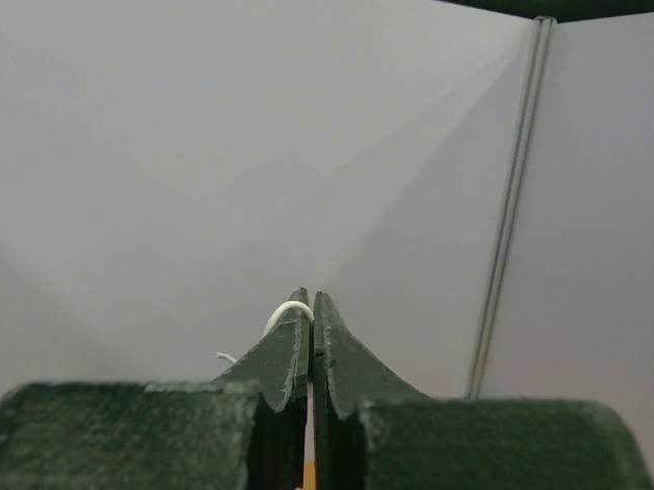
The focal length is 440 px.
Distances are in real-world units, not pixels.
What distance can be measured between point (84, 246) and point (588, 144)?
925mm

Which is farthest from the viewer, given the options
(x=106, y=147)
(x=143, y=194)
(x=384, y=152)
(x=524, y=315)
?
(x=524, y=315)

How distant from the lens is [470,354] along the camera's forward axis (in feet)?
3.844

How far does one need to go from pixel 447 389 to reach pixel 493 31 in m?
0.852

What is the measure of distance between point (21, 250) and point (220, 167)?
0.930 feet

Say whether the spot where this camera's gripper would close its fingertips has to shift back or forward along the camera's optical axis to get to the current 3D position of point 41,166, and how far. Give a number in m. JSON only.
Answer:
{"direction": "forward", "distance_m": 0.388}

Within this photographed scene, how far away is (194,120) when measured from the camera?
24.39 inches

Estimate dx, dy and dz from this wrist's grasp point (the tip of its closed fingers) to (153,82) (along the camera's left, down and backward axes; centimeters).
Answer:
(22.4, -23.4, -42.7)

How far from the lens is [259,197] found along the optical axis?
0.709 meters

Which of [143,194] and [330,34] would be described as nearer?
[143,194]

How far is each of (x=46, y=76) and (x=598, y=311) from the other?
1041mm

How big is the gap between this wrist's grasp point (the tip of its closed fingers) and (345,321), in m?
0.760

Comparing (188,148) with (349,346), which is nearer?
(349,346)

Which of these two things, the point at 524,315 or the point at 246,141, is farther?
the point at 524,315

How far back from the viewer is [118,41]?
540 millimetres

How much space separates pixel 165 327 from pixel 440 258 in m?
0.598

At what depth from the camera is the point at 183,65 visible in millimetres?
589

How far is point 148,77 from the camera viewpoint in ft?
1.875

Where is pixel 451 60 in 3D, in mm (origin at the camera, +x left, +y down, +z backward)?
(-232, -345, -834)

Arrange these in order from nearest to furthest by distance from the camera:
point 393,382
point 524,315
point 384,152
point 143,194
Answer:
point 393,382 → point 143,194 → point 384,152 → point 524,315

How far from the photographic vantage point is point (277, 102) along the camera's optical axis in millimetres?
677

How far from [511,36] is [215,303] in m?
0.780

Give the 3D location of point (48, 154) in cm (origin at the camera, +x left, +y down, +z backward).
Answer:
(34.7, -11.2, -53.7)

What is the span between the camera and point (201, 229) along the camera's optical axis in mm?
674

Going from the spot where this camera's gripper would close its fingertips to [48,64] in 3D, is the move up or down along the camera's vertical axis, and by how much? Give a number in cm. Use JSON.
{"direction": "up", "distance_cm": 23.2}

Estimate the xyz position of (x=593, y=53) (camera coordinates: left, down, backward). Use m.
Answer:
(-0.510, -0.367, -0.855)

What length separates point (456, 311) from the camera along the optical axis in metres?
1.080
